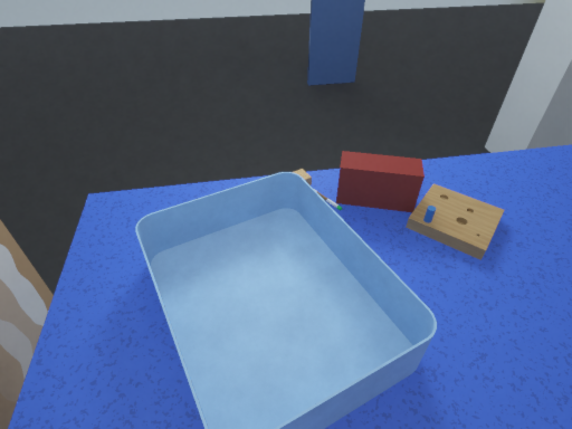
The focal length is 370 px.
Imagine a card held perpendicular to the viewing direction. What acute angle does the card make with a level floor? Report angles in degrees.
48
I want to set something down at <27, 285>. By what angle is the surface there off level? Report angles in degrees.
90
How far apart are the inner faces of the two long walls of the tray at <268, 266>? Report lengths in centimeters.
27.6
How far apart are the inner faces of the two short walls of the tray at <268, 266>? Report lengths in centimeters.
35.7
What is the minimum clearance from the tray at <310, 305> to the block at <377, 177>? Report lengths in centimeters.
7.5
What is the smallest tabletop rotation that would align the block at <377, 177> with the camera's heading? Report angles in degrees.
80
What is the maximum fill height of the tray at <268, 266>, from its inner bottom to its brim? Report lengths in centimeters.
8.2
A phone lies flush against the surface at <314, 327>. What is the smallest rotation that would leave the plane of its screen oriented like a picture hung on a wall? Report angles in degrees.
90
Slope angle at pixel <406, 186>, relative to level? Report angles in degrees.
90
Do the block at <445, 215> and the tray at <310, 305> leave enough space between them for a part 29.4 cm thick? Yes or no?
no
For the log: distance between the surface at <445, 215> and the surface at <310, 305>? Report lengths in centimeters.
30.5
